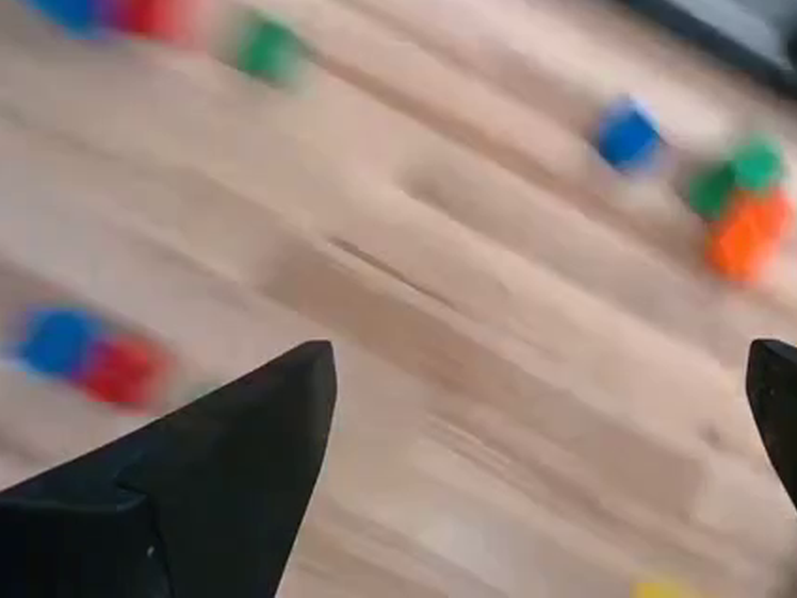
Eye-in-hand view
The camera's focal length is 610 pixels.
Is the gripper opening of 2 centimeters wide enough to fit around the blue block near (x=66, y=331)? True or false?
false
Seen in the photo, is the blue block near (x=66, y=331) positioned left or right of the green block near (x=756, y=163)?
left
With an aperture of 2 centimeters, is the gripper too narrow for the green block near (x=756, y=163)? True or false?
true
